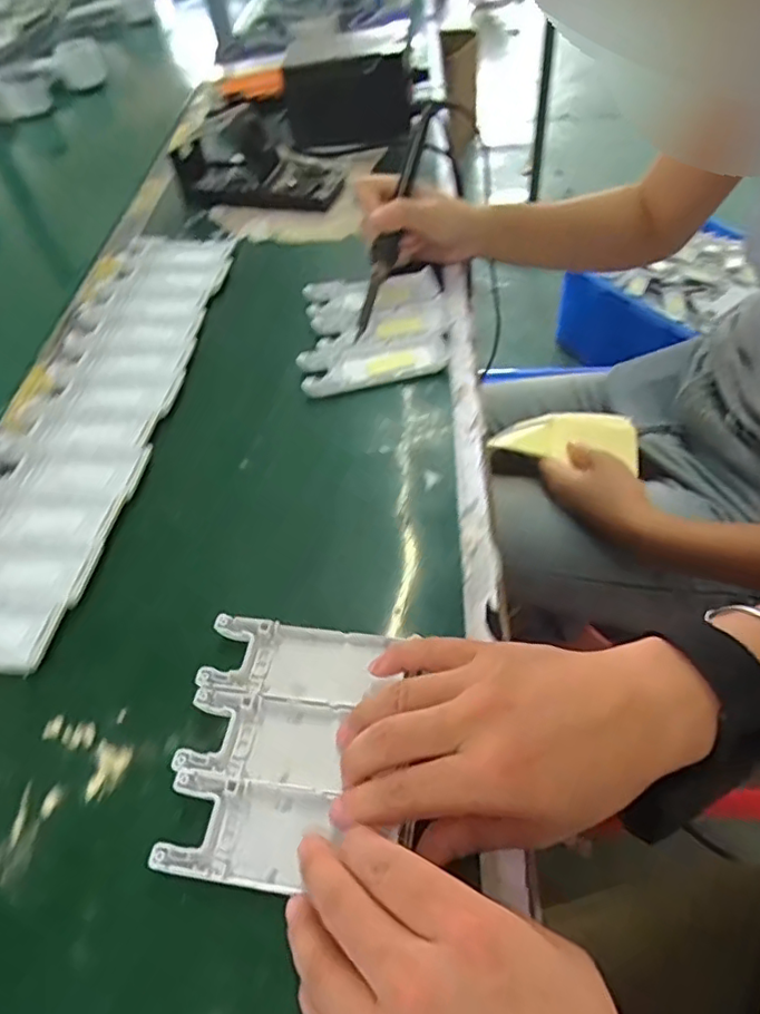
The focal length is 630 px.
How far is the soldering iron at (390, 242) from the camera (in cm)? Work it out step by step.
Opposite edges: (435, 101), (357, 336)
Real span across the line of sight ≈ 19.3 cm
Span in the image = √((435 − 357)² + (336 − 101)²) = 248 px
Distance = focal length × real span / span in the image = 630 × 19.3 / 248 = 49.0 cm
